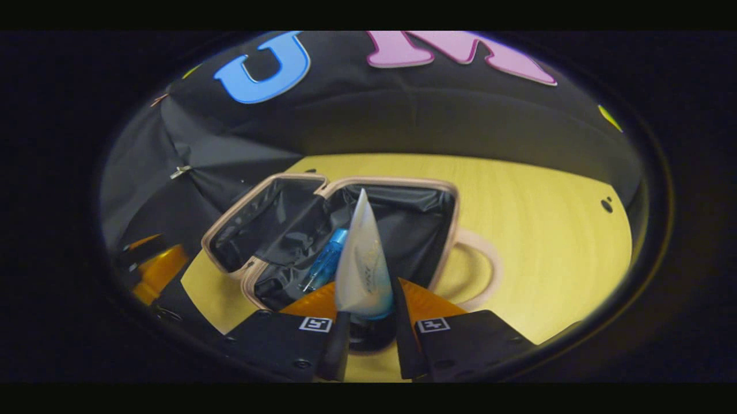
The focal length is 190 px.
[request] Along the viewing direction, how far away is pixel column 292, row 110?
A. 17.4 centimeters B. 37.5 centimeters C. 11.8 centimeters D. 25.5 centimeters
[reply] B.
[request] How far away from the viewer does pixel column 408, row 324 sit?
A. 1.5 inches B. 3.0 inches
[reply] B.
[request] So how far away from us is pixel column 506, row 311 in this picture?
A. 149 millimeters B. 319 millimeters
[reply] A.
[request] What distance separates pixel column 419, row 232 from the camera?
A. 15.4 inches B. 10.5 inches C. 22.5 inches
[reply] B.
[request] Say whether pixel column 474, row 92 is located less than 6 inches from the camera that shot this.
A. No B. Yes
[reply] A.
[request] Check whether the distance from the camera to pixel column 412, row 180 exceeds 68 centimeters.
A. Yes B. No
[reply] B.
